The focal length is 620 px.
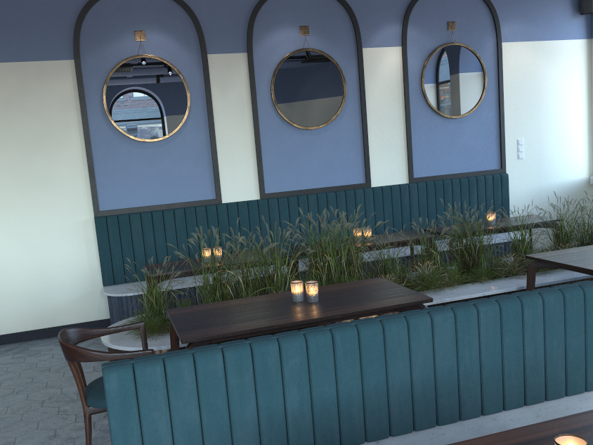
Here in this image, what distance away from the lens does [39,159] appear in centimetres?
599

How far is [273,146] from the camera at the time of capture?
6.70 meters

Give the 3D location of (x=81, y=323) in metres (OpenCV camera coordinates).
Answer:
(-2.17, 1.02, 6.23)

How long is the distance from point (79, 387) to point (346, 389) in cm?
155

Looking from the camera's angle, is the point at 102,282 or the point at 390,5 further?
the point at 390,5

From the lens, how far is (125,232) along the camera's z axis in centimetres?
622

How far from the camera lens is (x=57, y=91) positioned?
19.7 feet

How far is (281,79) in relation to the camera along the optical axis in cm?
665

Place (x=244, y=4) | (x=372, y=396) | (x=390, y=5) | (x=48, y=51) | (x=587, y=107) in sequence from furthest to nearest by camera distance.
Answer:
1. (x=587, y=107)
2. (x=390, y=5)
3. (x=244, y=4)
4. (x=48, y=51)
5. (x=372, y=396)

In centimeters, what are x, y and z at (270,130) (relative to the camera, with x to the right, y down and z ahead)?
(-28, -98, 667)

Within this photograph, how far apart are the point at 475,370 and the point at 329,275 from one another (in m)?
2.27

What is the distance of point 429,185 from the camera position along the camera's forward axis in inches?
285

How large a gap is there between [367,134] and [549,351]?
14.8 feet

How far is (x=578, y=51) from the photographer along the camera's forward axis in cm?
779

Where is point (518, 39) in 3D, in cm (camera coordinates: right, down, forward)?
(263, -217, 751)

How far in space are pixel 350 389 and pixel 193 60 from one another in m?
4.68

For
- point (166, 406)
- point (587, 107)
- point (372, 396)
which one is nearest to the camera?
point (166, 406)

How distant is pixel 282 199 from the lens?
670 centimetres

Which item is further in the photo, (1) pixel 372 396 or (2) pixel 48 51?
(2) pixel 48 51

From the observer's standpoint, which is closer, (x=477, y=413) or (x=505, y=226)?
(x=477, y=413)

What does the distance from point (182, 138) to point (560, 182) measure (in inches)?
186

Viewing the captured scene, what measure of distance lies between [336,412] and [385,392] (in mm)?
223

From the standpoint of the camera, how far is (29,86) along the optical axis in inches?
233
